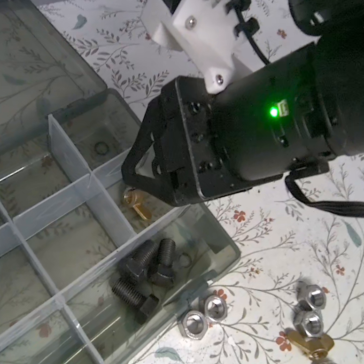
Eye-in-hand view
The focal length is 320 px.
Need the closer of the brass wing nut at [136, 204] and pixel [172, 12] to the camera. pixel [172, 12]
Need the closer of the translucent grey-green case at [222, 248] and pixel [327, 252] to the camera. translucent grey-green case at [222, 248]
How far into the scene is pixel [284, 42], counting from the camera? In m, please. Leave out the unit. 0.523
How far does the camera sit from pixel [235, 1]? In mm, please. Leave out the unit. 209
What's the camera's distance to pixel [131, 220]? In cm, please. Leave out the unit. 31.3
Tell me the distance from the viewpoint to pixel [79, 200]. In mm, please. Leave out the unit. 287
